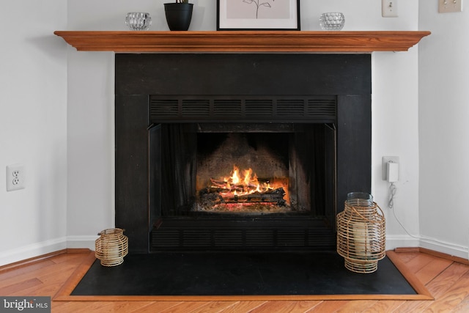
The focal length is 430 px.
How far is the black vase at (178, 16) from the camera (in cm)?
218.0
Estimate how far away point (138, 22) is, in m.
2.209
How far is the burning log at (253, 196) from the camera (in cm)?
263.5
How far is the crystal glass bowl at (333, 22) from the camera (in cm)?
221.3
